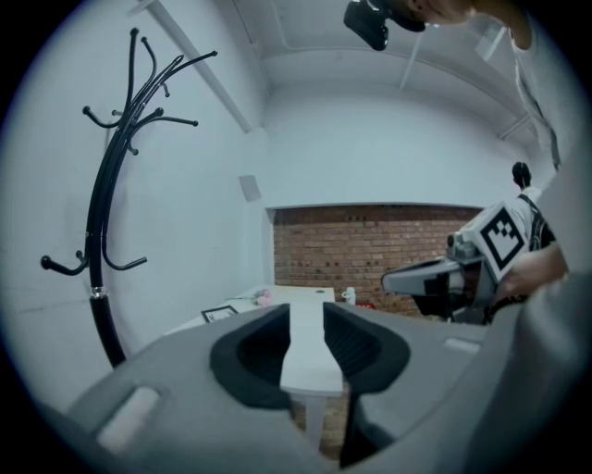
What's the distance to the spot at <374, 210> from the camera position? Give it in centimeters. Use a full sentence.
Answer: The spot at <374, 210> lies at roughly 114.5 centimeters from the camera.
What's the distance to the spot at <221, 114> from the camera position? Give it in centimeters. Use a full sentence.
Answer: The spot at <221, 114> lies at roughly 70.6 centimeters from the camera.
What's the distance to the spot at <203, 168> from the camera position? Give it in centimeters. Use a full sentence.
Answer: The spot at <203, 168> lies at roughly 64.4 centimeters from the camera.
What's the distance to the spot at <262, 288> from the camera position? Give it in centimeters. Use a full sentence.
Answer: The spot at <262, 288> lies at roughly 95.9 centimeters from the camera.
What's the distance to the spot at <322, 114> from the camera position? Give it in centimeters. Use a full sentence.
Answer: The spot at <322, 114> lies at roughly 110.9 centimeters from the camera.
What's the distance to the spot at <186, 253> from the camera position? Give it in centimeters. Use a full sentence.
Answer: The spot at <186, 253> lies at roughly 55.5 centimeters from the camera.
